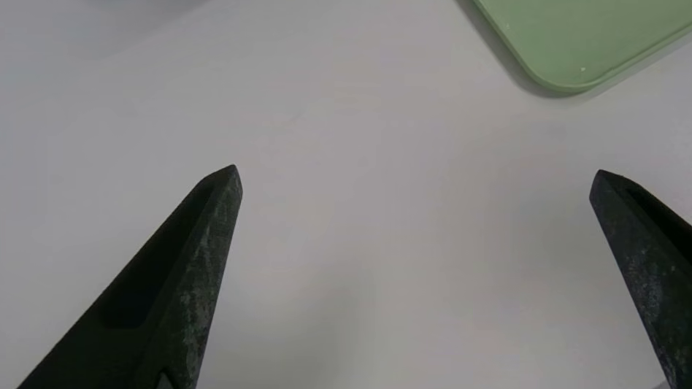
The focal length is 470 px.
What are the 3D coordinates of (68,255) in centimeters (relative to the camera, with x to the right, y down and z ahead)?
(-19.8, 4.4, 34.9)

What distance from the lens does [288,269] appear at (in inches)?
12.21

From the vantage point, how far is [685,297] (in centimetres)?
8.1

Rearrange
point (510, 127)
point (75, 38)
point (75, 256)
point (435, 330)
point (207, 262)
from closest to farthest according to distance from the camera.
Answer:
point (207, 262)
point (435, 330)
point (510, 127)
point (75, 256)
point (75, 38)

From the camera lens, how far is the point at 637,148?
28.1 centimetres

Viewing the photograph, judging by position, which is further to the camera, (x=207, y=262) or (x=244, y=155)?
(x=244, y=155)

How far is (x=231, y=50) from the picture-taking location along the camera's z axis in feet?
1.20

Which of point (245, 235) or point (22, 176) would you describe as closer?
point (245, 235)

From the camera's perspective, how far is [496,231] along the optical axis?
0.941 feet

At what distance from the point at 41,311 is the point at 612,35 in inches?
17.12

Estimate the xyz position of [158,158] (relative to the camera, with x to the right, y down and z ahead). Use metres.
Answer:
(-0.136, -0.027, 0.354)

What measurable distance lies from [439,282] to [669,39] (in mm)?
218

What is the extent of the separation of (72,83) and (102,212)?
4.56 inches

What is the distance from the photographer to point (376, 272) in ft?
0.97

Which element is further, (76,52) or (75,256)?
(76,52)

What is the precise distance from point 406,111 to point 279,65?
10.2 centimetres

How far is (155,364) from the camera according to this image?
2.93 inches

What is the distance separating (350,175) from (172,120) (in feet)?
0.47

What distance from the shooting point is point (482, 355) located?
0.27 metres

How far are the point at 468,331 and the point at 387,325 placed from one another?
0.162ft

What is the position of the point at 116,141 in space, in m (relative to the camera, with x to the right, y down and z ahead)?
(-0.172, -0.040, 0.366)

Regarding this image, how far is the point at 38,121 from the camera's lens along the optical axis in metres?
0.39

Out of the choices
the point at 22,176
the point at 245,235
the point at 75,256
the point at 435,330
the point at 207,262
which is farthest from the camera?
the point at 22,176
